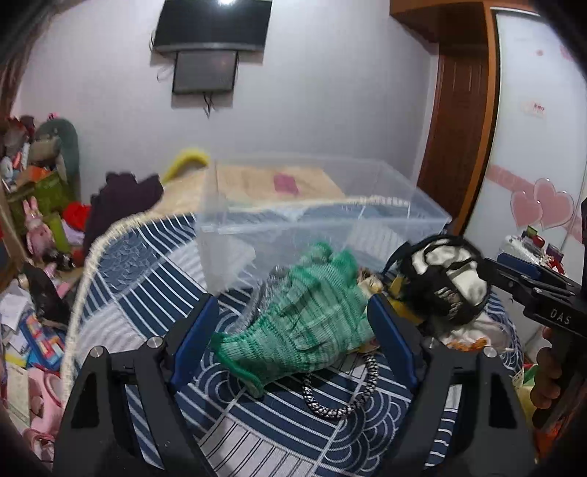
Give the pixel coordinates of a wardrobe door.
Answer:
(536,147)

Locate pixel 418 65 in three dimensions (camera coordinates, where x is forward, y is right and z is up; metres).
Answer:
(1.450, 1.209, 1.660)

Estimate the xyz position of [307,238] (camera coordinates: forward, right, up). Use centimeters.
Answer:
(17.0, 1.0, -0.1)

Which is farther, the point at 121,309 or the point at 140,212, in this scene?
the point at 140,212

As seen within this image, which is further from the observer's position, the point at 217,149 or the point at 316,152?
the point at 316,152

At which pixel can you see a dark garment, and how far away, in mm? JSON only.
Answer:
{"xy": [121, 206], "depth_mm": 532}

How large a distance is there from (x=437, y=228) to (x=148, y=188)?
2.662 ft

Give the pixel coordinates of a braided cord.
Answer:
(340,411)

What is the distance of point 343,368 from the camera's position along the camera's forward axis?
15.0 cm

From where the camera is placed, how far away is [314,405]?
122 millimetres

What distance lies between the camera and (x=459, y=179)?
5.135 feet

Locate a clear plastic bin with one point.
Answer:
(312,206)

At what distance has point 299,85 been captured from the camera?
1313mm

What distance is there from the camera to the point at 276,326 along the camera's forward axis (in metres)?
0.12

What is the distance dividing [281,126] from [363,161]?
1.32 meters

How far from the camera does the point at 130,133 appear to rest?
1057mm

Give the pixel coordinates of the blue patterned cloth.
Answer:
(257, 433)

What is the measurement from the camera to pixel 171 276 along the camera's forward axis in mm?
193

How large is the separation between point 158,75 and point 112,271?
56.93 inches

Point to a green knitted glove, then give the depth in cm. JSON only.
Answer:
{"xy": [305, 316], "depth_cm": 12.9}

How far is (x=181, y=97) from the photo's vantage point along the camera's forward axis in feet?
3.56

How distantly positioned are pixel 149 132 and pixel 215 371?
1.52 m

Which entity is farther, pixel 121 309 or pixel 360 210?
pixel 360 210
